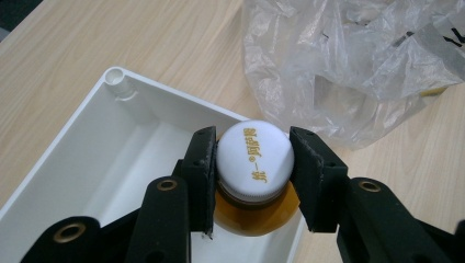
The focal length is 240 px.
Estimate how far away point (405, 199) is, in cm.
24.1
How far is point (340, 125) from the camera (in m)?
0.210
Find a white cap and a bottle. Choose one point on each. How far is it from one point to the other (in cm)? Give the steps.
White cap: pixel (253, 153), depth ≈ 9.2 cm
Bottle: pixel (256, 195), depth ≈ 8.5 cm
Difference across the image ≈ 1.4 cm
Depth difference = 9.2 - 8.5 = 0.7 cm
Straight-line distance = sqrt(difference across the image^2 + depth difference^2) = sqrt(1.4^2 + 0.7^2) = 1.6 cm
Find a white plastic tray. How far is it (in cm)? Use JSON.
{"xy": [116, 148], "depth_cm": 25.4}
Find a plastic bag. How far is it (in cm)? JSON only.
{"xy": [352, 60], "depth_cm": 22.8}
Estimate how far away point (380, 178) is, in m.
0.249
